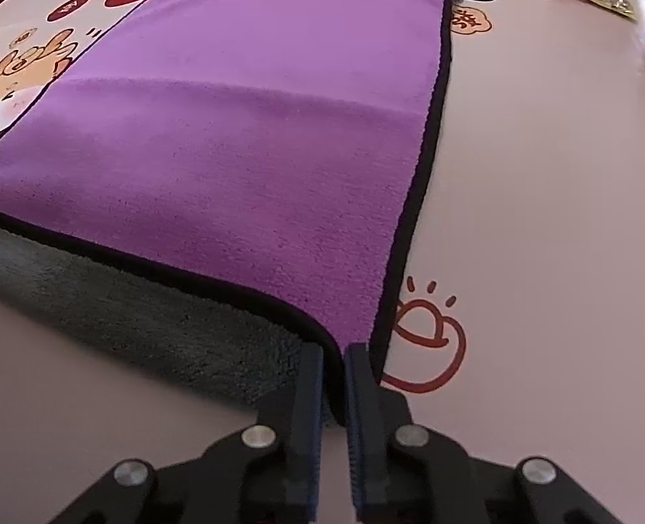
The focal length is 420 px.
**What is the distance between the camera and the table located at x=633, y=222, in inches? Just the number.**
6.9

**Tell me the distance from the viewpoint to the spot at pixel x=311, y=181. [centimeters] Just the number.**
18.9

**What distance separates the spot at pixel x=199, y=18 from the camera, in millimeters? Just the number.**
282

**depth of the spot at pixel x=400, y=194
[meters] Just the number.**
0.184

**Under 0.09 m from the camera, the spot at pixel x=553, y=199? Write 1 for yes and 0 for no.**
0

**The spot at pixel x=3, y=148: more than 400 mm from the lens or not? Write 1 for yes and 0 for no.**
0

